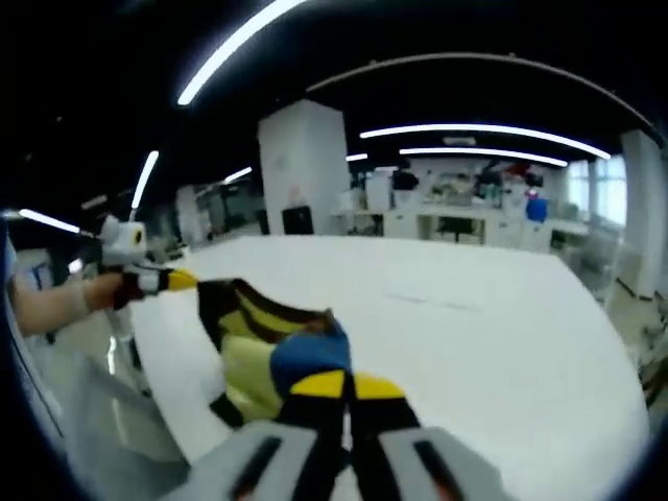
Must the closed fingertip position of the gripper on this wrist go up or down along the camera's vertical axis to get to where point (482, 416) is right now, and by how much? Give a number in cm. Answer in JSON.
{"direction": "down", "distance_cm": 14.7}

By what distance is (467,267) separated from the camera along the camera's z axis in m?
0.707

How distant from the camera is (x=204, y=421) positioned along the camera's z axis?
0.740 feet

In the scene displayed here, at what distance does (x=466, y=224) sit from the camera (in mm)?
2978

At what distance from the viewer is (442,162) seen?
544.8 cm

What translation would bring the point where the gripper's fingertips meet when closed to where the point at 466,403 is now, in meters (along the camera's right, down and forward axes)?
(0.164, 0.137, 0.108)

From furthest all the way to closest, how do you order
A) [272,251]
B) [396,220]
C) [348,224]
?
[348,224] → [396,220] → [272,251]

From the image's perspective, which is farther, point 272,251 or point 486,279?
point 272,251

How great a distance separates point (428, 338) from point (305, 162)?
112.41 inches

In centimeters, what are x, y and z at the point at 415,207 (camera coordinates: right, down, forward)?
(86.0, -74.5, 244.9)

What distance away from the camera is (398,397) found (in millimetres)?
77

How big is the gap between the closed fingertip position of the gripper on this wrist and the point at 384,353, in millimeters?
271

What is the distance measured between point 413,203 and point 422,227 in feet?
1.054

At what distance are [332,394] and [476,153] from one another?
22.743 feet

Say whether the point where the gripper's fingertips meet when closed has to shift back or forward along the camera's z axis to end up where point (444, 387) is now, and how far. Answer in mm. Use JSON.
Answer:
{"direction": "forward", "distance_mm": 147}

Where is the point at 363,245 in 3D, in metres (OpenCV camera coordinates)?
(0.101, -0.120, 1.111)

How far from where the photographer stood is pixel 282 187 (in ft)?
9.763

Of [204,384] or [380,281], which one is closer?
[204,384]

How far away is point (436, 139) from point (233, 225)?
20.233ft

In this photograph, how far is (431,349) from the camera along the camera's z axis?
1.188 ft

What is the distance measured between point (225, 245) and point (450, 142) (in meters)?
6.044

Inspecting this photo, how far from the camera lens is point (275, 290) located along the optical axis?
2.233 ft

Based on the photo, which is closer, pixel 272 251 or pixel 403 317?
pixel 403 317

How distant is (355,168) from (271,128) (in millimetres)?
2987

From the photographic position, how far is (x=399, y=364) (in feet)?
1.113

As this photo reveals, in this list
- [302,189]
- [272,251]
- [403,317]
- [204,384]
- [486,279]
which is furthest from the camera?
[302,189]

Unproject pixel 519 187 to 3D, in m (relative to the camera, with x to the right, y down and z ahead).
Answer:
(1.947, -0.914, 1.728)
